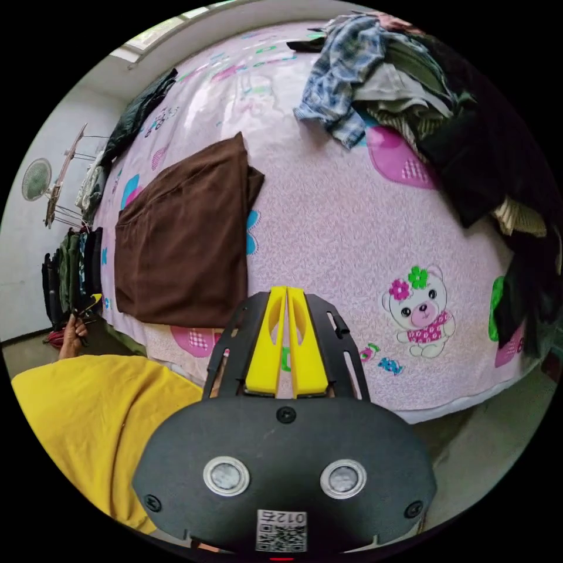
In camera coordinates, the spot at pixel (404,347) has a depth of 206 mm.
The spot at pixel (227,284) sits 262 mm from the camera.
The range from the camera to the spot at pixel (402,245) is 200 mm.
